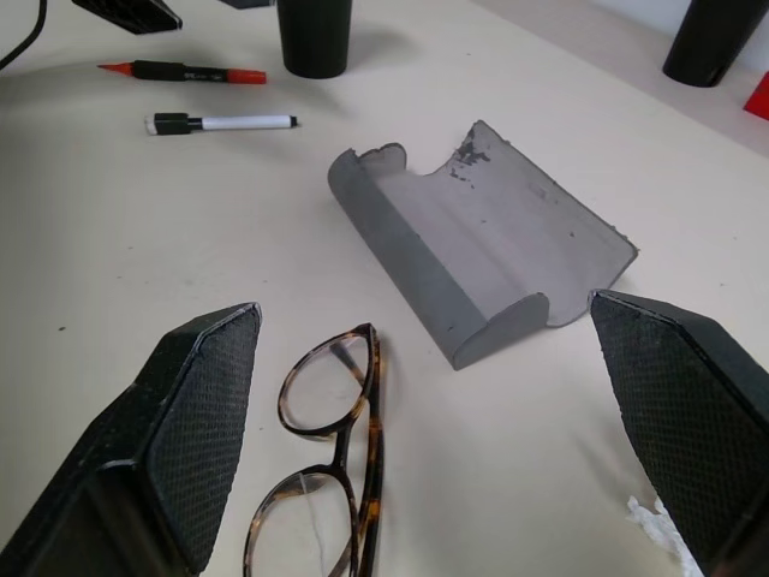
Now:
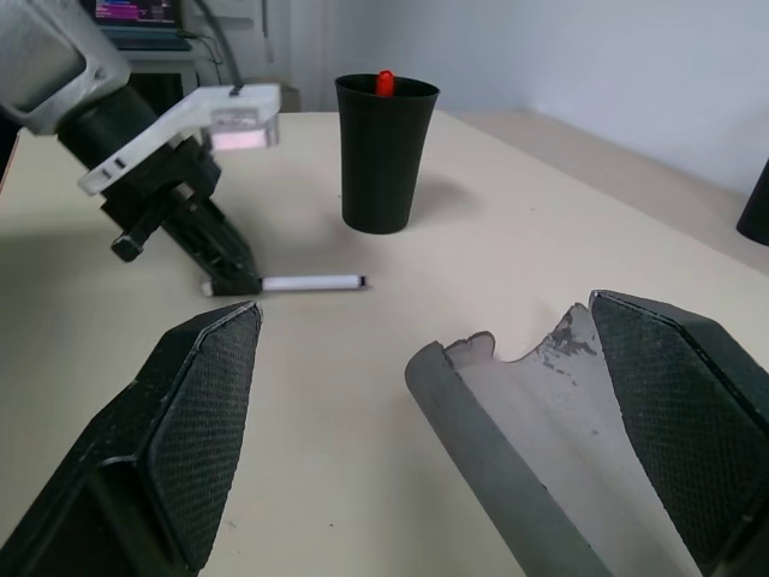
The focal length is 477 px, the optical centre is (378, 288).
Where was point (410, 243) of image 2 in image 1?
[346, 86]
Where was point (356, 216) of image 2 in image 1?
[295, 63]
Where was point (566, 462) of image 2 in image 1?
[455, 241]
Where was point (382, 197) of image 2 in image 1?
[316, 39]
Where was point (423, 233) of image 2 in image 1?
[360, 77]
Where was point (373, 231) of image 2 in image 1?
[312, 76]
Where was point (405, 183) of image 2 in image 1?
[337, 23]
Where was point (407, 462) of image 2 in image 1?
[324, 243]
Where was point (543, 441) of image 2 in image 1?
[439, 228]
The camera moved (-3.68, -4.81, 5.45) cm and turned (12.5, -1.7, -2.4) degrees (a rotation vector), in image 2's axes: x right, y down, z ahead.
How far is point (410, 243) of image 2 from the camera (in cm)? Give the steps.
Match in image 1: (346, 86)
Lens distortion: small
Without the rotation = (346, 86) rotated by (-12.5, 1.7, 2.4) degrees = (368, 199)
Disparity in y = 199 - 243 = -44 px
Pixels from centre = 199 - 288 = -89 px
Depth = (focal length * move down - pixels from centre * move ahead) / disparity = (477 * (-4.81) - (-89) * 5.45) / (-44) = (-2294.37 - (-485.05)) / (-44) = -1809.32 / (-44) = 41.1 cm
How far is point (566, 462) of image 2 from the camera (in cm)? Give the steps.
Match in image 1: (455, 241)
Lens distortion: small
Without the rotation = (455, 241) rotated by (-12.5, 1.7, 2.4) degrees = (470, 349)
Disparity in y = 349 - 462 = -113 px
Pixels from centre = 349 - 288 = 61 px
Depth = (focal length * move down - pixels from centre * move ahead) / disparity = (477 * (-4.81) - 61 * 5.45) / (-113) = (-2294.37 - 332.45) / (-113) = -2626.82 / (-113) = 23.2 cm
